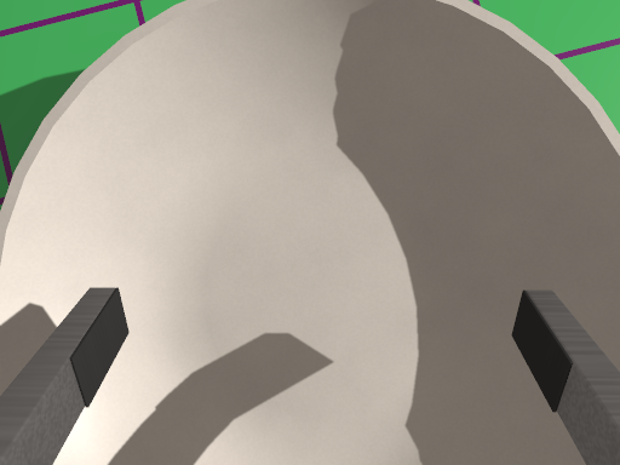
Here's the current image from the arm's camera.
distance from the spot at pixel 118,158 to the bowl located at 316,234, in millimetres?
61 millimetres

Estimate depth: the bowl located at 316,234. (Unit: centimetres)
14.4 centimetres

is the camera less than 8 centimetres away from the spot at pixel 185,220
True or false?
False

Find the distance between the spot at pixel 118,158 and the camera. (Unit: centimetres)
13.1 centimetres

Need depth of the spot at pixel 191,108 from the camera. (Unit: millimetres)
135 millimetres

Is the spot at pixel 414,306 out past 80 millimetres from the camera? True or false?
True

